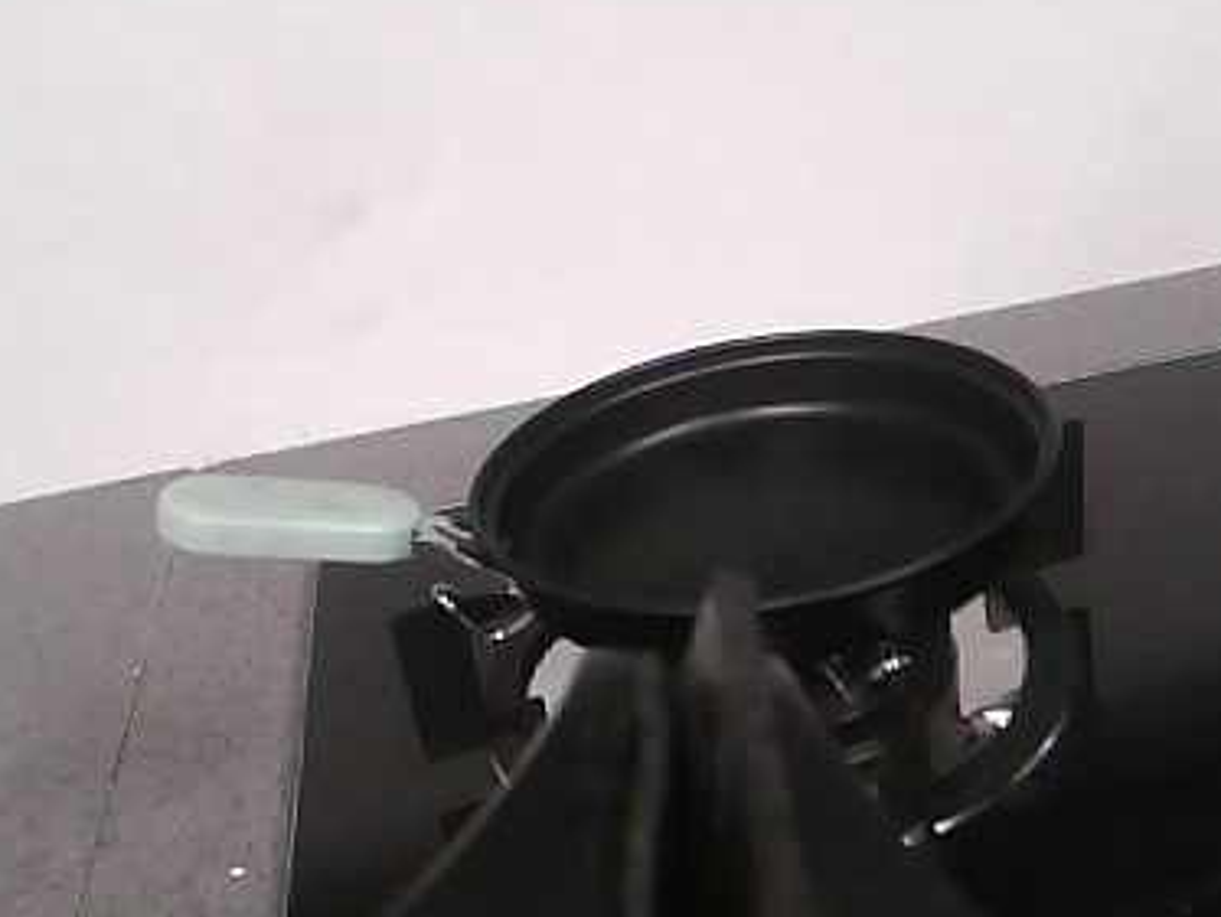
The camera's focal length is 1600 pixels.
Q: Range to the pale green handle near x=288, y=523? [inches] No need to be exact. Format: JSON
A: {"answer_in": 16}
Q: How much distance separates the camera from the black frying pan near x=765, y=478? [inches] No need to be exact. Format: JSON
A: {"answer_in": 20}
